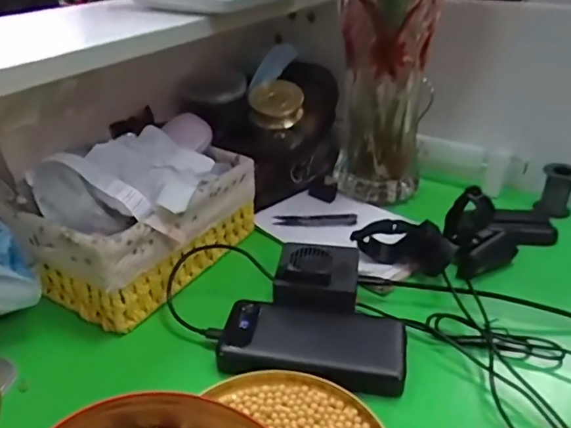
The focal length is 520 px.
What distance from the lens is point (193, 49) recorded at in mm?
615

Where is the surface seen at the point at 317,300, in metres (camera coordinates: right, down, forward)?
(0.029, 0.077, 0.463)

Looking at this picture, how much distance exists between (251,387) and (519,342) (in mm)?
240

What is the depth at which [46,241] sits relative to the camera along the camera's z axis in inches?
18.26

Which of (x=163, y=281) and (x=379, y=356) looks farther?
(x=163, y=281)

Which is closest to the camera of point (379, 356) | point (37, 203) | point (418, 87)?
point (379, 356)

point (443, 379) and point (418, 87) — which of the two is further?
point (418, 87)

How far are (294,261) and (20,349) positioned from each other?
253 mm

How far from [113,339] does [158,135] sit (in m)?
0.219

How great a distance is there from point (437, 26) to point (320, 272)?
345 millimetres

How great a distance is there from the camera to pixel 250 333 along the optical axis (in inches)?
17.63

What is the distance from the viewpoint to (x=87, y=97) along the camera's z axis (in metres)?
0.541

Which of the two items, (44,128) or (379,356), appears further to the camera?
(44,128)

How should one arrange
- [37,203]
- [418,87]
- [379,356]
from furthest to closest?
[418,87], [37,203], [379,356]

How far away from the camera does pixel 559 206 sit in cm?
67.0

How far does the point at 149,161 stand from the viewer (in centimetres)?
52.6

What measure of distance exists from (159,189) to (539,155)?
1.500ft

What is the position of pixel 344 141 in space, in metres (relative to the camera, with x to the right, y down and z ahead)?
(0.084, -0.103, 0.735)

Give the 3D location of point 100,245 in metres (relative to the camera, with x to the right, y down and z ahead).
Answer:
(-0.154, 0.026, 0.430)

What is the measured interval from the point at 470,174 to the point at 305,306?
381mm

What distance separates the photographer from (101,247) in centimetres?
43.0

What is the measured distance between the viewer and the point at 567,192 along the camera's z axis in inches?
25.46

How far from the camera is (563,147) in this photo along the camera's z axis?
616 millimetres
